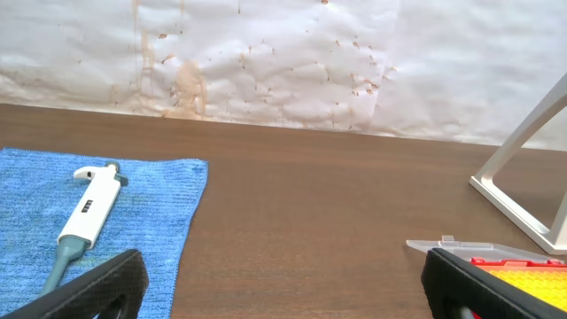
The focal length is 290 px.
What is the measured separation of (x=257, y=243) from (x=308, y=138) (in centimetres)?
31.1

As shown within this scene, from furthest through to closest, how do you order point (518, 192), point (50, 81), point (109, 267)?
point (50, 81) > point (518, 192) > point (109, 267)

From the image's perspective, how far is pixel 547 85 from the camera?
2.066 feet

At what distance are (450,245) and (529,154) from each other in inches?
19.26

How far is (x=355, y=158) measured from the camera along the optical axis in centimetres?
54.2

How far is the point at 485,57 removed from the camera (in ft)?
1.947

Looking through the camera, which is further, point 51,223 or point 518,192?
point 518,192

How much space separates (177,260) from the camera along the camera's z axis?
294mm

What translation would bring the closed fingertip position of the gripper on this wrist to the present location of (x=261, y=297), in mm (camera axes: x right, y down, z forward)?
(-15, 94, 176)

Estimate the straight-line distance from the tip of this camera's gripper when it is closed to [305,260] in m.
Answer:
0.234

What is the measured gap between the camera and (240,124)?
612 millimetres

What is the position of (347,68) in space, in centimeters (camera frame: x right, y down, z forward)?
(14.2, -18.6, 58.1)

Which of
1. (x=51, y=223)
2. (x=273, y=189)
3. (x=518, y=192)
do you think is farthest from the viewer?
(x=518, y=192)

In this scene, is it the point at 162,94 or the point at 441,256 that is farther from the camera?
the point at 162,94

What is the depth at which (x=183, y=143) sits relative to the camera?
51.3 centimetres

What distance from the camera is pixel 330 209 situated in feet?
1.313

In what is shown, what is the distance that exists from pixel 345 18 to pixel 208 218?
1.449 ft

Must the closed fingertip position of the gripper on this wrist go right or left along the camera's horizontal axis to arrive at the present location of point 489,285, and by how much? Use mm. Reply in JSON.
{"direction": "right", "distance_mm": 50}

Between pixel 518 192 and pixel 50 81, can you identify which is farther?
pixel 50 81

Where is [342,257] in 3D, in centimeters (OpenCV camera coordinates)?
(7.4, 11.0, 32.8)

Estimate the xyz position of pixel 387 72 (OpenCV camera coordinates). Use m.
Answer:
(0.227, -0.182, 0.590)

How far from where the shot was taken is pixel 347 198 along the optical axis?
426mm

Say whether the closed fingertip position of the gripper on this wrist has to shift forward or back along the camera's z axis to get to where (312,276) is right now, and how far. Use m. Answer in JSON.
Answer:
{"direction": "forward", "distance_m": 0.204}

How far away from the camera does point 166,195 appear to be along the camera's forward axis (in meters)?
0.377

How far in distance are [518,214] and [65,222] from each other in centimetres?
59.6

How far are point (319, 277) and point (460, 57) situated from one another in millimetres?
556

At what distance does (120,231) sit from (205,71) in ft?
1.172
